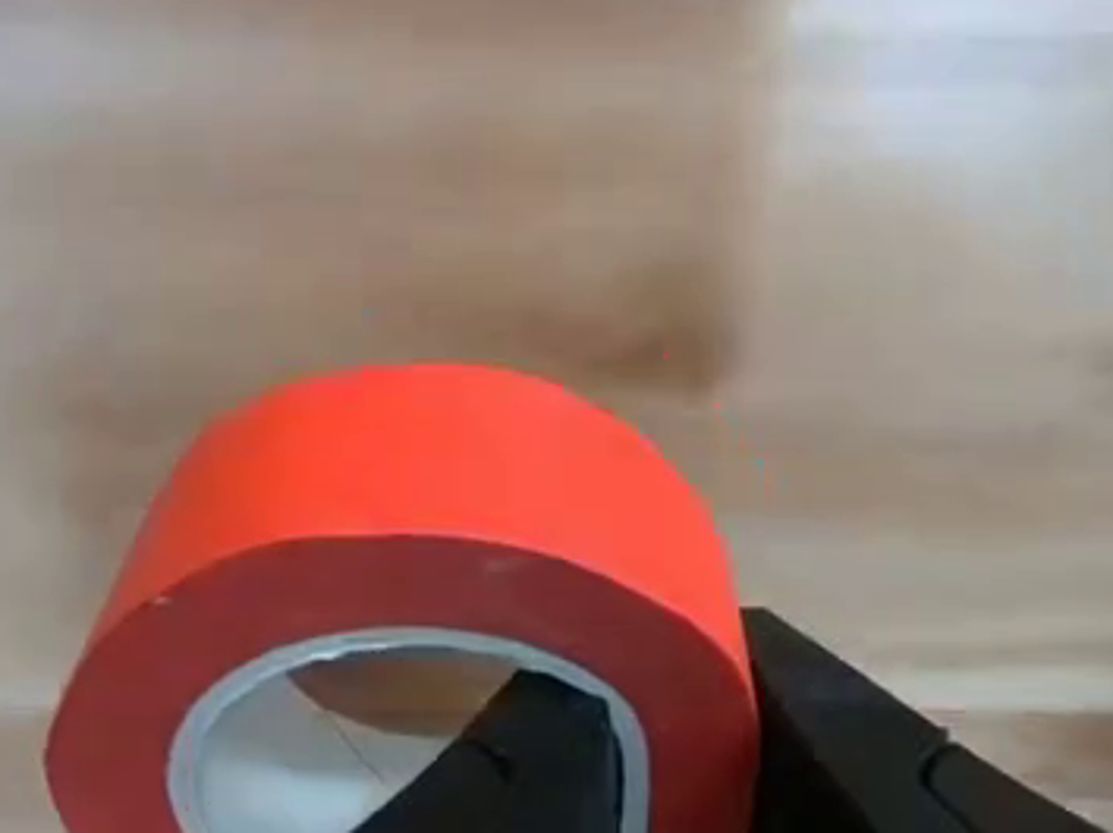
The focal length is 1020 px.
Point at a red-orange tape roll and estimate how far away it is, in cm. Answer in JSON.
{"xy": [426, 504], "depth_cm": 7.3}
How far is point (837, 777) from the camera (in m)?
0.067
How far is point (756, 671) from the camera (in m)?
0.085
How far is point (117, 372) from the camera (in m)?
0.107
